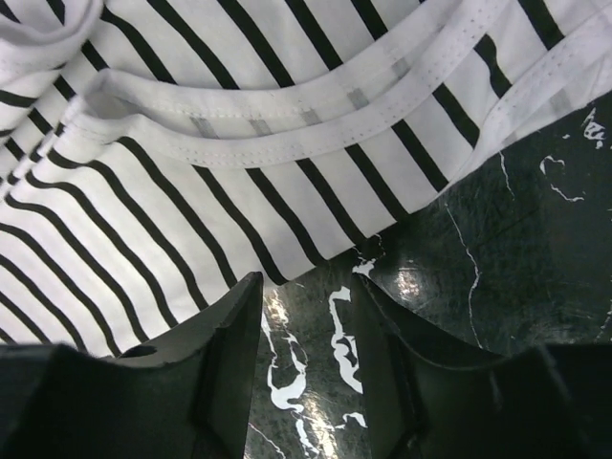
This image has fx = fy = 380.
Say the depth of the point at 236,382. About 9.7 cm
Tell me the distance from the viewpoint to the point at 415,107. About 13.5 cm
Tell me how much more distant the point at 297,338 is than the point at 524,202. About 3.3 cm
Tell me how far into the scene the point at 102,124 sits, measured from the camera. About 14.0 cm
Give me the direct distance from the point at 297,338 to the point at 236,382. About 8.2 cm
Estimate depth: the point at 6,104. About 13.3 cm
